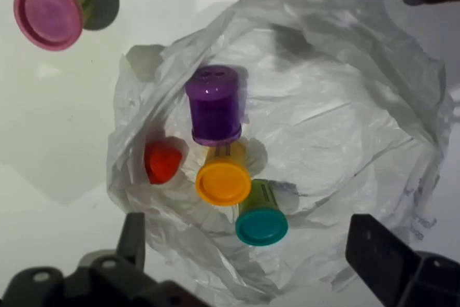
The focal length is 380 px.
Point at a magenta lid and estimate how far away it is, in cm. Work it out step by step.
Pixel: (46, 5)
Opposite edges: (15, 18), (83, 18)
Size in pixels = 83 − 15 = 68 px
Real size ≈ 5.0 cm
Distance = focal length × real size ÷ size in pixels = 380 × 5.0 ÷ 68 = 27.9 cm
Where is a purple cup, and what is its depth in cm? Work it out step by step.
Pixel: (212, 85)
Opposite edges: (211, 66), (215, 145)
Size in pixels = √((215 − 211)² + (145 − 66)²) = 79 px
Real size ≈ 6.7 cm
Distance = focal length × real size ÷ size in pixels = 380 × 6.7 ÷ 79 = 32.2 cm
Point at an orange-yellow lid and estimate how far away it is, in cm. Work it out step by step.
Pixel: (224, 178)
Opposite edges: (196, 183), (250, 183)
Size in pixels = 250 − 196 = 54 px
Real size ≈ 5.0 cm
Distance = focal length × real size ÷ size in pixels = 380 × 5.0 ÷ 54 = 35.2 cm
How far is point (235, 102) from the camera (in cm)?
32.1
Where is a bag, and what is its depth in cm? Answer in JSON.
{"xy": [348, 110], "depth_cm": 33.7}
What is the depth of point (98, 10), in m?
0.321
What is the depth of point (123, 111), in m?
0.341
